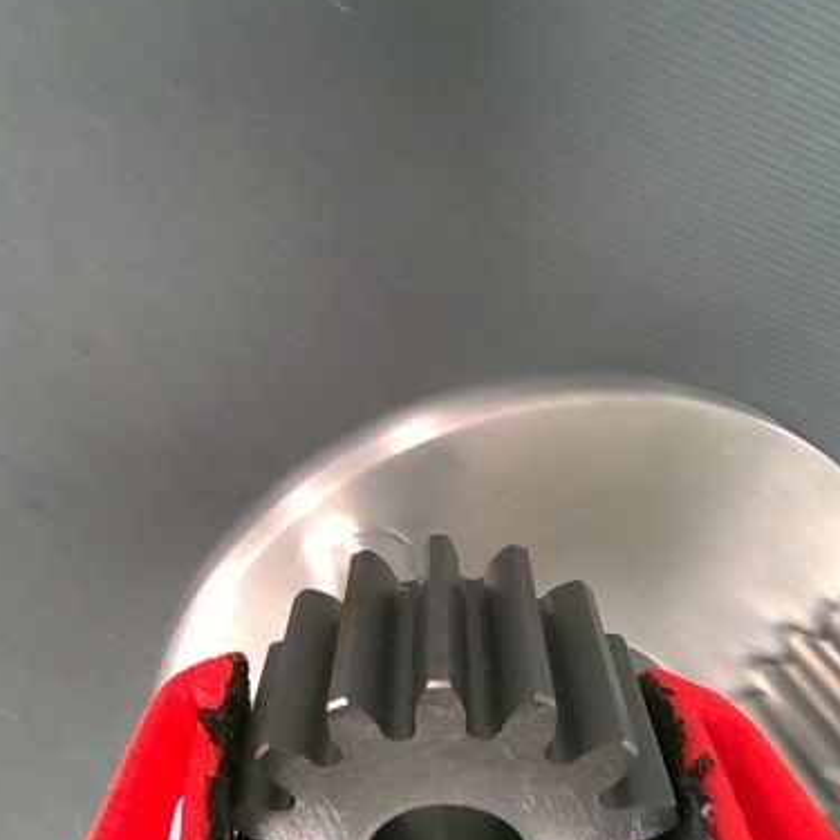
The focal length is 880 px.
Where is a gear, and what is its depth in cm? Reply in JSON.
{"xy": [458, 798], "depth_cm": 7.6}
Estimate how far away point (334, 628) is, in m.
0.090
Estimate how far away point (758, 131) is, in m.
0.120
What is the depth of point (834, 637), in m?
0.149
